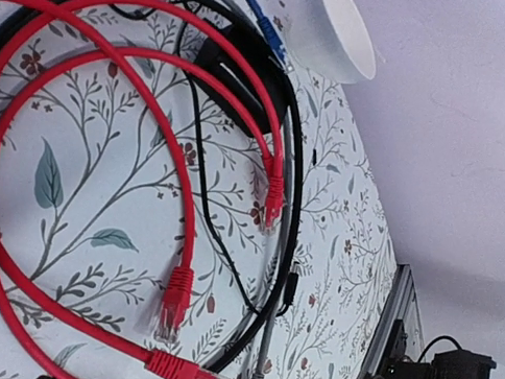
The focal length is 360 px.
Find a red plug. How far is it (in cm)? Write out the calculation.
Location: (175, 303)
Edges: (167, 343), (183, 267)
Size in the image = √((183 − 167)² + (343 − 267)²) = 78 px
Physical size ≈ 4.4 cm
Depth = focal length × physical size / size in the image = 360 × 4.4 / 78 = 20.3 cm
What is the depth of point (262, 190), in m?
0.27
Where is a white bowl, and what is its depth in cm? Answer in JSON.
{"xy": [329, 42], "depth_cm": 27.5}
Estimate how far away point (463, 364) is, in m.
0.34
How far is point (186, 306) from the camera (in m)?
0.19
